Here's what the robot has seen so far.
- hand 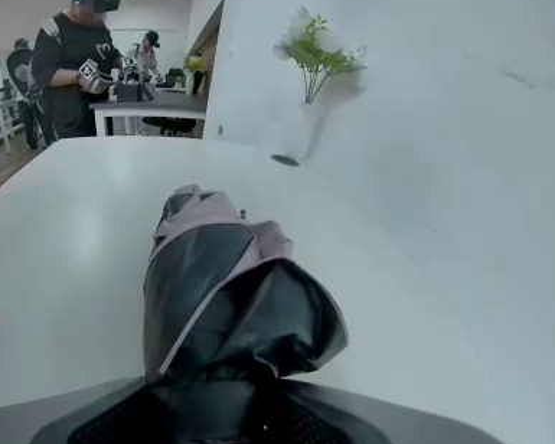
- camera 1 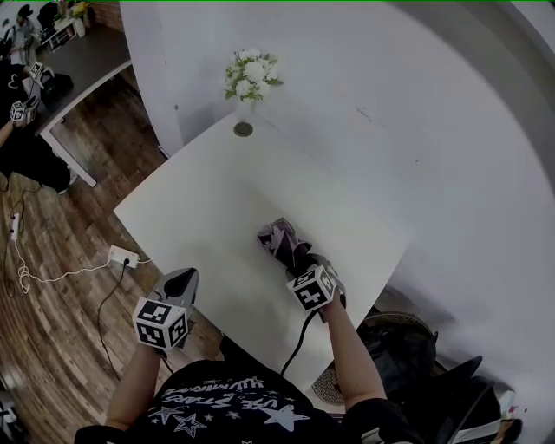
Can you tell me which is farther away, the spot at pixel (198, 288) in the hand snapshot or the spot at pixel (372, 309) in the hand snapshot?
the spot at pixel (372, 309) in the hand snapshot
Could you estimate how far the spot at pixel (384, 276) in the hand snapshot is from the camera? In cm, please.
26.7 cm
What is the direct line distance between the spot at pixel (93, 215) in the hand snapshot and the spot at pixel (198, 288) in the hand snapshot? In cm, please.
19.0 cm
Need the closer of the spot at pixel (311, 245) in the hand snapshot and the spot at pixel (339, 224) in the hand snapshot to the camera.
the spot at pixel (311, 245) in the hand snapshot
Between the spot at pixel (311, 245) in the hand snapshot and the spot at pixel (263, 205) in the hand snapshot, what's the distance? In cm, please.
8.8 cm
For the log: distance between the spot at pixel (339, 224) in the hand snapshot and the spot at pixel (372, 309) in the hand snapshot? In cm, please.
14.7 cm
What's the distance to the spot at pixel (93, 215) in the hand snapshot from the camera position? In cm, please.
18.1 cm
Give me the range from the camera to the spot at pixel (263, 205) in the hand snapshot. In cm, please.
30.3 cm
